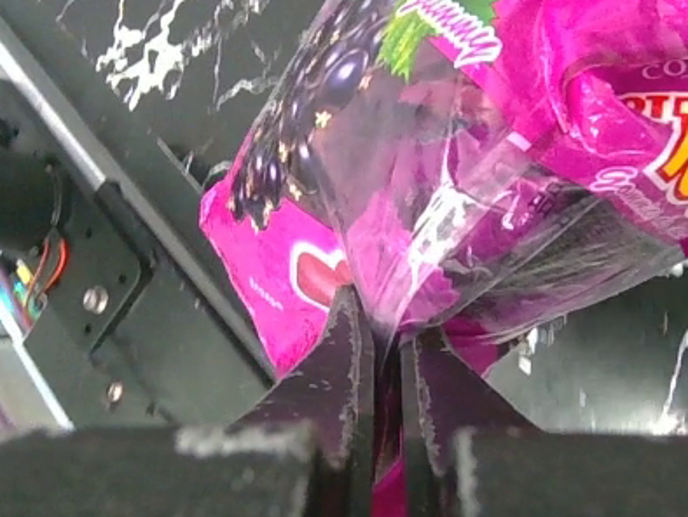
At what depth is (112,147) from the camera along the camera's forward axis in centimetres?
42.9

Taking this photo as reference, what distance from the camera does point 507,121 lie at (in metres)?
0.102

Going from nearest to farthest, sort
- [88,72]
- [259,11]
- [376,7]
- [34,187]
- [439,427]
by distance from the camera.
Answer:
[439,427] < [376,7] < [259,11] < [34,187] < [88,72]

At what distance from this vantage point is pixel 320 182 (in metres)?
0.144

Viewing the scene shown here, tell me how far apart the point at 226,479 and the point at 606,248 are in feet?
0.311

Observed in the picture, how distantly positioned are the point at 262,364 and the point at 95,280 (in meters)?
0.123

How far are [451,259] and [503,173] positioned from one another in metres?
0.016

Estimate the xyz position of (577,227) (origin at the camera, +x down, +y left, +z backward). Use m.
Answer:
(-0.005, -0.038, -0.110)

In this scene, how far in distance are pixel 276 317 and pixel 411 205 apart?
0.066 metres

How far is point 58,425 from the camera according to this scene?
43.5 centimetres

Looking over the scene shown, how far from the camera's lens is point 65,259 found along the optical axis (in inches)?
16.76

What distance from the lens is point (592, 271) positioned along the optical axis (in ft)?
0.391

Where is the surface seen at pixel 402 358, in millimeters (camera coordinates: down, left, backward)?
(15, -9, -106)

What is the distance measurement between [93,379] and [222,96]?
18.3 cm

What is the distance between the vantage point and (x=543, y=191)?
0.335 feet

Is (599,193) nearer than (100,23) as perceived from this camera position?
Yes

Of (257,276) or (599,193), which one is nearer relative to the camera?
(599,193)

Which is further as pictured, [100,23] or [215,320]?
[100,23]

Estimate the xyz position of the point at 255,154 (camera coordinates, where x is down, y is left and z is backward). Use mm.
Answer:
(-26, 22, -174)

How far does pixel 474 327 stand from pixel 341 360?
0.036 meters

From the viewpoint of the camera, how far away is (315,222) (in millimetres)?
151

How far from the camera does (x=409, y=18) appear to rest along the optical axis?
0.404 feet

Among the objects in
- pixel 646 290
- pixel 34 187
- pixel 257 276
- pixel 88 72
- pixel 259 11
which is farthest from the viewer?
pixel 88 72
